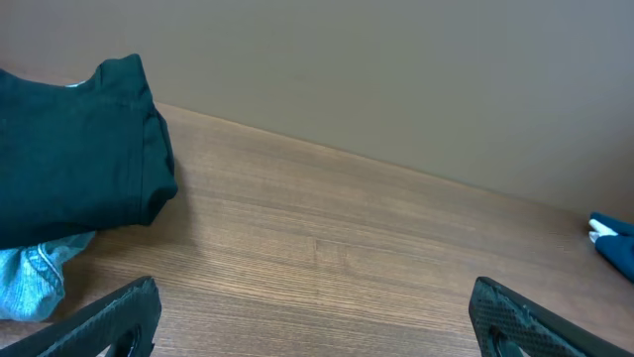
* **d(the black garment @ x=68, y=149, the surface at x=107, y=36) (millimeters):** 346
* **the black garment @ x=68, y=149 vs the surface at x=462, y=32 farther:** surface at x=462, y=32
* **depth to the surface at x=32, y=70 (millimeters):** 522
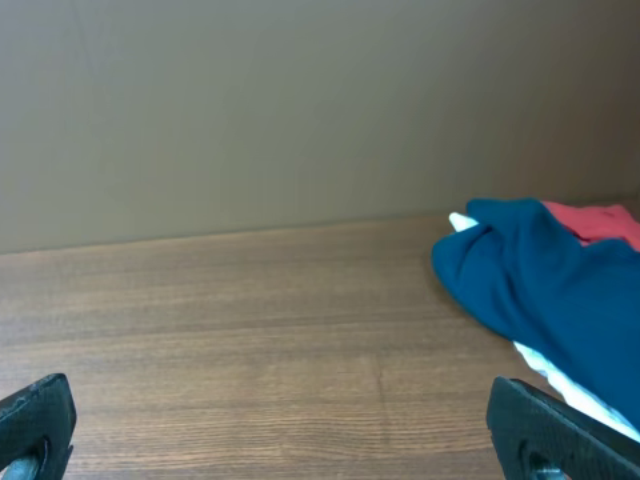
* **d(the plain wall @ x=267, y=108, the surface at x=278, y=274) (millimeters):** 214
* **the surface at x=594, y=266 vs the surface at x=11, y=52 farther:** surface at x=11, y=52
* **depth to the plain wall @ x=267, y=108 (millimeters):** 554
